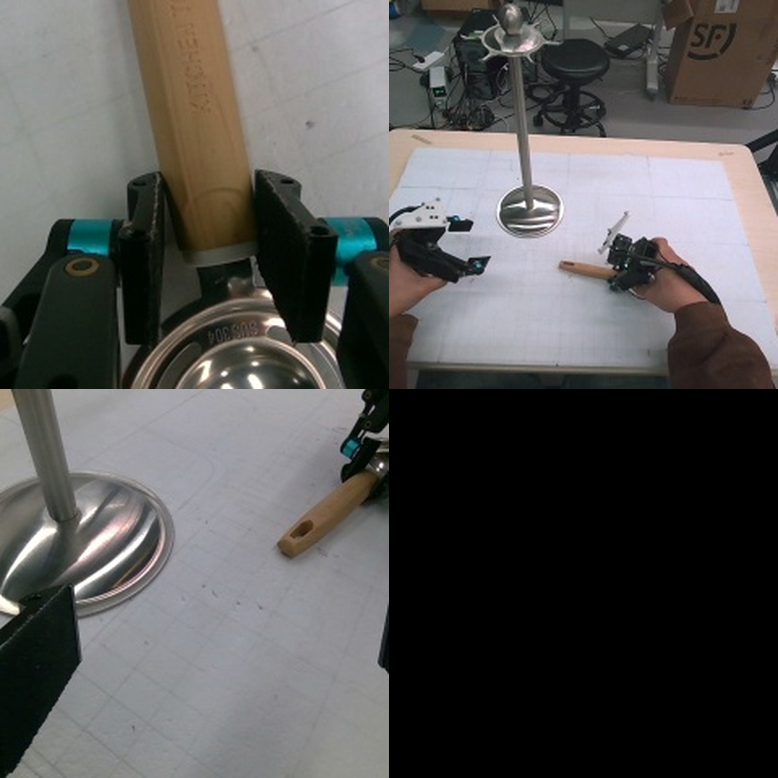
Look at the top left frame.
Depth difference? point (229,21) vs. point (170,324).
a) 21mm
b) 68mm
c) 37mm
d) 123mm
a) 21mm

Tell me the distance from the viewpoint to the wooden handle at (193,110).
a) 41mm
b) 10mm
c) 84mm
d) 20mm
c) 84mm

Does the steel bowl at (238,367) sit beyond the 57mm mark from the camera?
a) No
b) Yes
b) Yes

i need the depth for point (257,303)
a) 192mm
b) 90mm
b) 90mm

